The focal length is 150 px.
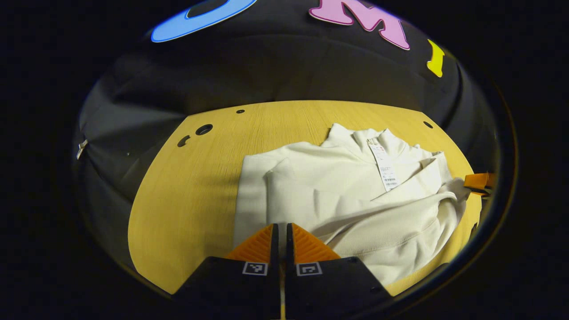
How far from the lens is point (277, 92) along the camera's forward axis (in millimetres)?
423

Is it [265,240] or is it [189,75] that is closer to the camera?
[265,240]

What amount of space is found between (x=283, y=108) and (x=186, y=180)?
36.2cm

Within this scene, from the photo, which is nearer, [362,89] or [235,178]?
[235,178]

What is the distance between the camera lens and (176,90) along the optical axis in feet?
1.033

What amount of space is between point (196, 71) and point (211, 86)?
0.279 ft

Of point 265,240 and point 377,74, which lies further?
point 377,74

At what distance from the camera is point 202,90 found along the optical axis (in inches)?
14.20

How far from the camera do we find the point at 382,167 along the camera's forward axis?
0.229 metres

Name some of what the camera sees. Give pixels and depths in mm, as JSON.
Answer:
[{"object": "white paper tag", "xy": [384, 166], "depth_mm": 229}, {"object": "cream garment", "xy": [351, 196], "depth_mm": 198}, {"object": "yellow wooden table", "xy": [186, 196], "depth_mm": 219}]

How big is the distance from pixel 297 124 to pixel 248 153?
0.157m

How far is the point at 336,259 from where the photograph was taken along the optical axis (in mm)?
64

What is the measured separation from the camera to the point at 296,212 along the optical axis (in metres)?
0.165

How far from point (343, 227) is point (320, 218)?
0.109 feet

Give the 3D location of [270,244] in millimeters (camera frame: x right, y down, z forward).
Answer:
(-10, 73, 94)

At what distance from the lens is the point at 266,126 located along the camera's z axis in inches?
14.05

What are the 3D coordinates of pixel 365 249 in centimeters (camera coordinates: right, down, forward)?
(9.8, 11.8, 11.9)

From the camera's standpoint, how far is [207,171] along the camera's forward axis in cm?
26.0
